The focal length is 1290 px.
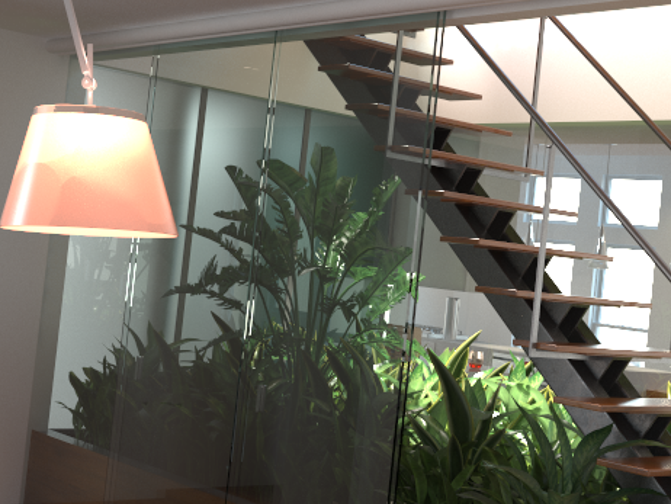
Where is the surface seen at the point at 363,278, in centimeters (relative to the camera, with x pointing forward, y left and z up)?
(462, -10, -9)

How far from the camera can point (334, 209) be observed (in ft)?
15.7

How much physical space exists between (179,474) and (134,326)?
2.43 ft

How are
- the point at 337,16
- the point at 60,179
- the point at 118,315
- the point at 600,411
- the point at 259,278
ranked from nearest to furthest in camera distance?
the point at 60,179 → the point at 600,411 → the point at 337,16 → the point at 259,278 → the point at 118,315

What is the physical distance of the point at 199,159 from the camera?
18.0 ft

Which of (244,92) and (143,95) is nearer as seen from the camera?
(244,92)

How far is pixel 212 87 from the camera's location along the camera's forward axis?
5.46 metres

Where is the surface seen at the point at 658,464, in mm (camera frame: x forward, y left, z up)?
(4111, -1024, -671)

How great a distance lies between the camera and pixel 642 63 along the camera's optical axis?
662 cm

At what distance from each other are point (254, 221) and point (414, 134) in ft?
3.08

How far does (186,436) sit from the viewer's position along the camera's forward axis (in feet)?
17.6

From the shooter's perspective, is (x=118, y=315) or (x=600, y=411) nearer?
(x=600, y=411)

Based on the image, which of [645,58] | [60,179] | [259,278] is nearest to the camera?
[60,179]

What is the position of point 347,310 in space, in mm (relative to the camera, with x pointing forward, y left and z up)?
(4675, -44, -210)

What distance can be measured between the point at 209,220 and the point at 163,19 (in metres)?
0.91

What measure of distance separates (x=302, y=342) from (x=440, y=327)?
302 centimetres

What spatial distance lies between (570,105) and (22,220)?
497 centimetres

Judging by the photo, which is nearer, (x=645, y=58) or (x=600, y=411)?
(x=600, y=411)

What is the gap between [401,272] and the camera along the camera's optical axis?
4478 millimetres

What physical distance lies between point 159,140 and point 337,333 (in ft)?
5.02

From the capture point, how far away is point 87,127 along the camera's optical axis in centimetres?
246

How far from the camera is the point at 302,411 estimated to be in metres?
4.82

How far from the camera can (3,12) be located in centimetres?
579
